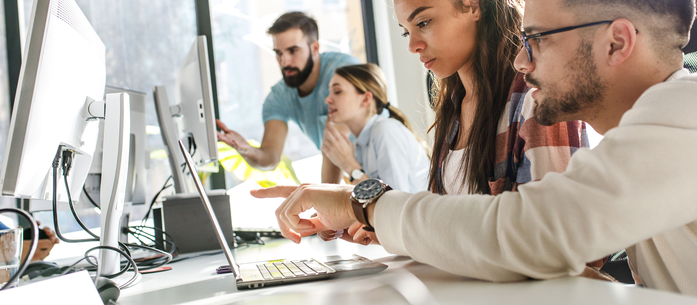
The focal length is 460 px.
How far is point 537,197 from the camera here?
517 millimetres

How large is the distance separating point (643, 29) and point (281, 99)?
2.88 m

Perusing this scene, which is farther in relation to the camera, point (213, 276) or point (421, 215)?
point (213, 276)

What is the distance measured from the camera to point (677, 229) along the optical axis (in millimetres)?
605

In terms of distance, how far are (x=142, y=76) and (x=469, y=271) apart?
321 centimetres

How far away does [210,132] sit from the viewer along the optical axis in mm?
1580

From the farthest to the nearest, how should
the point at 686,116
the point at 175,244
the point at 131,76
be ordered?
the point at 131,76 → the point at 175,244 → the point at 686,116

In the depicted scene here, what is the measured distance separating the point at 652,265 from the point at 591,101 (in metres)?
0.26

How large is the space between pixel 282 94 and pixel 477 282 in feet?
9.66

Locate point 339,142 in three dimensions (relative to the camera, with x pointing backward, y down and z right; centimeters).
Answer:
(-275, -6, -5)

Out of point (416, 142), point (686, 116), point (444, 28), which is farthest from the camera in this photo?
point (416, 142)

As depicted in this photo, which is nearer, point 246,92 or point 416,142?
point 416,142

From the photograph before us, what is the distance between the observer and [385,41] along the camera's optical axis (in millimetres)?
3580

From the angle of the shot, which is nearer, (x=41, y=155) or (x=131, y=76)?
(x=41, y=155)

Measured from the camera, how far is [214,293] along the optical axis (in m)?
0.73

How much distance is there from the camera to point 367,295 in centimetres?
56

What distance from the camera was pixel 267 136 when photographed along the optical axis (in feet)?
11.0

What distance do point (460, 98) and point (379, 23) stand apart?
2400 millimetres

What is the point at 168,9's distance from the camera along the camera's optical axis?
11.0ft

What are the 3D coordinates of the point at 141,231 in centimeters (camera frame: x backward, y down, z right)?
(-155, 26, -68)

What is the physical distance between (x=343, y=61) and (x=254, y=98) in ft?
2.30

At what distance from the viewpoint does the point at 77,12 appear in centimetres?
104

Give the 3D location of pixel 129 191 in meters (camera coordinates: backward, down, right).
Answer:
(-1.64, 0.14, -0.77)
